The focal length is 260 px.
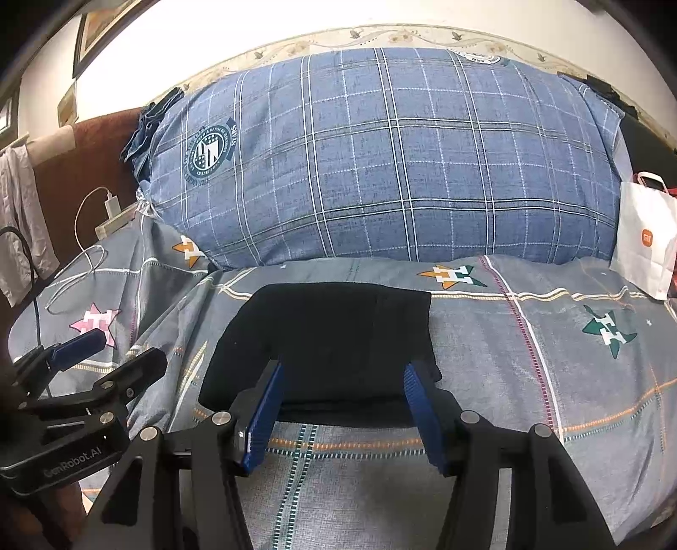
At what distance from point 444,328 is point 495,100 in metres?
0.46

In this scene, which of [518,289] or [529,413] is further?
[518,289]

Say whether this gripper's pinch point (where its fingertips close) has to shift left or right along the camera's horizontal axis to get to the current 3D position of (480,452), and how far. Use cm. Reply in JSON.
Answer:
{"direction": "right", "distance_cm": 3.8}

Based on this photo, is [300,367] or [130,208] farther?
[130,208]

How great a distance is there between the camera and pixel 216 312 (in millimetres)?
376

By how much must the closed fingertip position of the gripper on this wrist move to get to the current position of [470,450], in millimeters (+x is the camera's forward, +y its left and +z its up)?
(-71, -36, -6)

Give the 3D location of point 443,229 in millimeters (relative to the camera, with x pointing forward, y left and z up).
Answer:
(434, -186, 125)

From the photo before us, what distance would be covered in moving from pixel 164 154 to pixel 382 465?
28.33 inches

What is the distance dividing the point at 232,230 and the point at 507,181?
547 millimetres

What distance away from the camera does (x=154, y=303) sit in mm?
380

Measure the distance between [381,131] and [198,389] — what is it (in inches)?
19.11

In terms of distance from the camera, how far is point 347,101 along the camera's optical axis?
0.38 meters

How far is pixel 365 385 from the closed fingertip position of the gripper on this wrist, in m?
0.07

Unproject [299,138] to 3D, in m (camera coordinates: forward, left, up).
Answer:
(0.419, 0.076, 0.301)

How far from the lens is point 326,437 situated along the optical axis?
201mm

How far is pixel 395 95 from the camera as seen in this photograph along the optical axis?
36.7 centimetres

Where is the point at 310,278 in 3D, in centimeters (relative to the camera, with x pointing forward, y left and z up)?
(42.3, 4.7, 3.4)

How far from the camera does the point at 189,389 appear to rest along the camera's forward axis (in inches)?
10.13

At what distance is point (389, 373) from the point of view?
0.20 meters

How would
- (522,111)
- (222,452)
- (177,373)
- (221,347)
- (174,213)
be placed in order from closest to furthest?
(222,452) < (221,347) < (177,373) < (522,111) < (174,213)

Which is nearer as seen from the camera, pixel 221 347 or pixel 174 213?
pixel 221 347

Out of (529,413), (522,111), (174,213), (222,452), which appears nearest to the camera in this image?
(222,452)

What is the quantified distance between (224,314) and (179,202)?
33.6cm

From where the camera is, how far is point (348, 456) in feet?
0.60

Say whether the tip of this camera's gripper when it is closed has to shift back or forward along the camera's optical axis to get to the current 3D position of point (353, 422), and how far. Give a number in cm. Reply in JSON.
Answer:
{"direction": "forward", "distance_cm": 7.1}

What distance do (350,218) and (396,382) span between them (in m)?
0.34

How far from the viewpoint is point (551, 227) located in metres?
0.37
